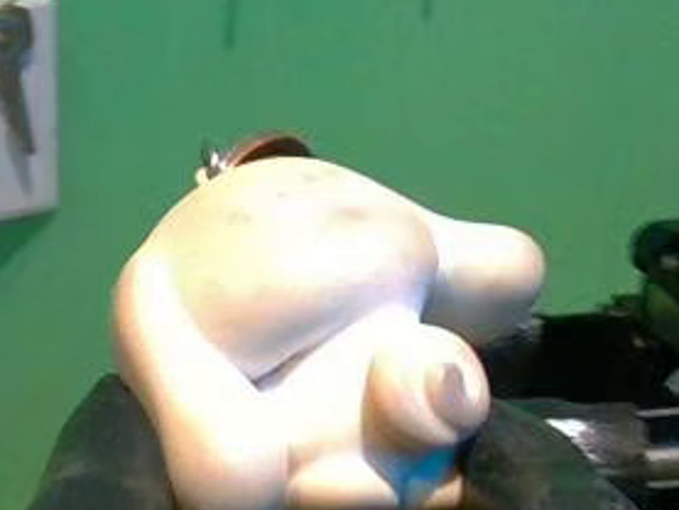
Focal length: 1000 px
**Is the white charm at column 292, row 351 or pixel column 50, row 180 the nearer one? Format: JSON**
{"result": "white charm at column 292, row 351"}

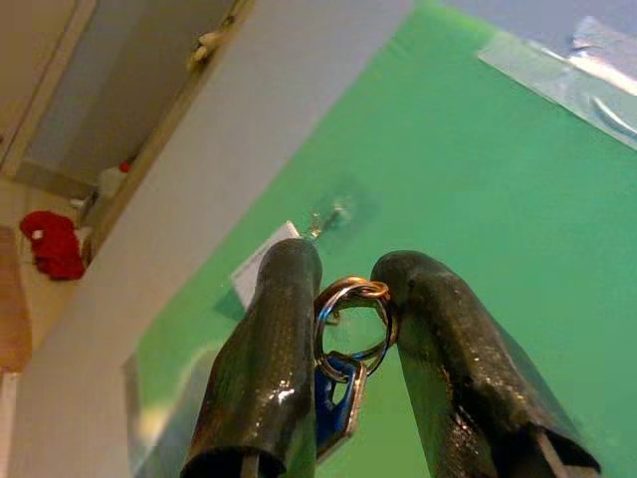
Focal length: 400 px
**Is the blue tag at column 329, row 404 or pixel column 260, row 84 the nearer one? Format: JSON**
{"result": "blue tag at column 329, row 404"}

